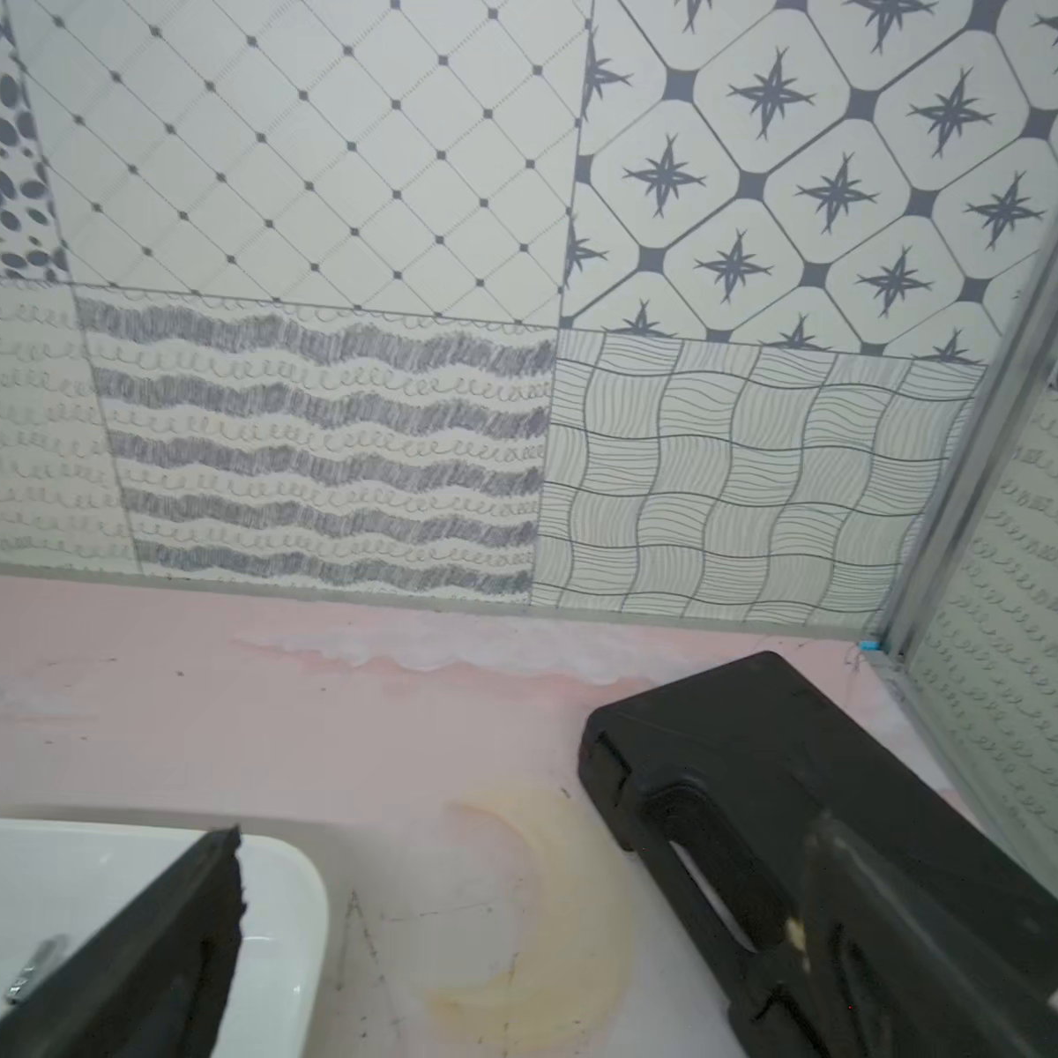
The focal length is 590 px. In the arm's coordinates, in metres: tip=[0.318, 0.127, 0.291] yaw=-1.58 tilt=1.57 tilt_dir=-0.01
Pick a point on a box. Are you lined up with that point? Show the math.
Box: pixel (309, 878)
Where the gripper would land if lowered straight down: below the picture
Error right in the picture ≈ -0.092 m
Error up in the picture ≈ 0.134 m
Picture right, in the arm's axes = (cos(yaw), sin(yaw)) = (cos(-1.58), sin(-1.58)) = (-0.009, -1.000)
Picture up, in the arm's axes = (-sin(yaw), cos(yaw)) = (1.000, -0.009)
Move = error right · picture right + error up · picture up = -0.092 · (-0.009, -1.000) + 0.134 · (1.000, -0.009) = (0.135, 0.091) m
Goal = tip + move = (0.318, 0.127) + (0.135, 0.091) = (0.453, 0.218) m
Distance to move = √(0.135² + 0.091²) = 0.163 m
Lined up (within 0.02 m)? 0.163 ≥ 0.02, so no
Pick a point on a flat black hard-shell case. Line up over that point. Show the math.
Flat black hard-shell case: pixel (821, 778)
Where the gripper would land if lowered straight down: below the picture
Error right in the picture ≈ 0.216 m
Error up in the picture ≈ 0.215 m
Picture right, in the arm's axes = (cos(yaw), sin(yaw)) = (cos(-1.58), sin(-1.58)) = (-0.009, -1.000)
Picture up, in the arm's axes = (-sin(yaw), cos(yaw)) = (1.000, -0.009)
Move = error right · picture right + error up · picture up = 0.216 · (-0.009, -1.000) + 0.215 · (1.000, -0.009) = (0.213, -0.218) m
Goal = tip + move = (0.318, 0.127) + (0.213, -0.218) = (0.531, -0.091) m
Distance to move = √(0.213² + (-0.218)²) = 0.305 m
Lined up before the move (within 0.02 m)? 0.305 ≥ 0.02, so no
